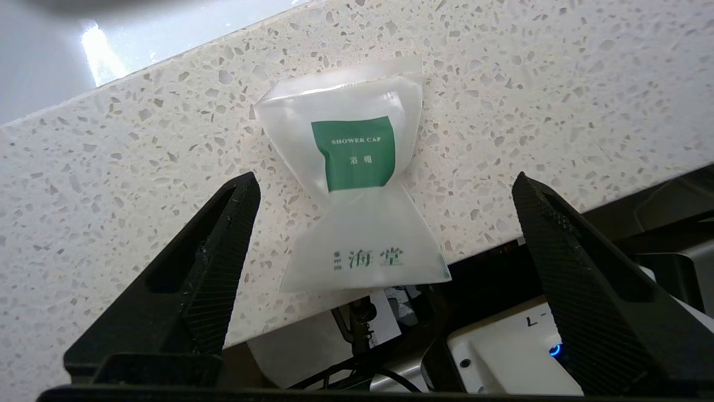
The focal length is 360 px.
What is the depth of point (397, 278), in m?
0.138
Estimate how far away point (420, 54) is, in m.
0.144
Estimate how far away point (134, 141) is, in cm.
15.2
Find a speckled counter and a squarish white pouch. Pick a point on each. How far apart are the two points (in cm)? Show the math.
Speckled counter: pixel (112, 196), depth ≈ 15.7 cm
Squarish white pouch: pixel (357, 184), depth ≈ 12.2 cm
Offset in the image plane ≈ 10.6 cm
Depth offset = 15.7 - 12.2 = 3.5 cm
Straight-line distance = √(offset in the image plane² + depth offset²) = √(10.6² + 3.5²) = 11.2 cm
